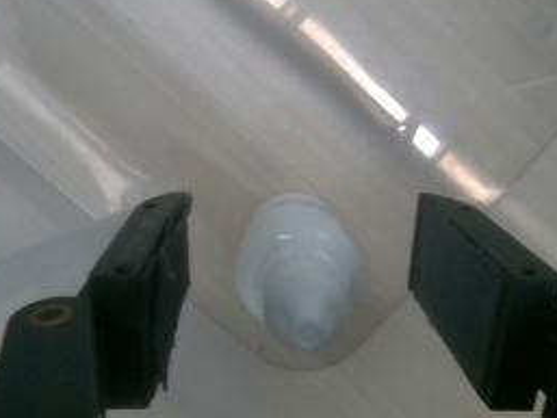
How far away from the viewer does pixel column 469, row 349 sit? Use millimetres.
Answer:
Approximately 83 millimetres.
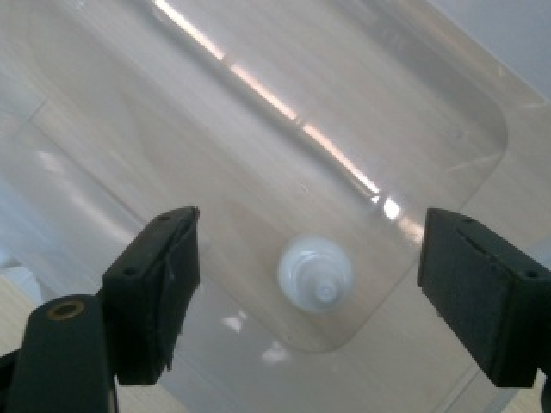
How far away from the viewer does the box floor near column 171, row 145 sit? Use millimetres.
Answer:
Approximately 205 millimetres.
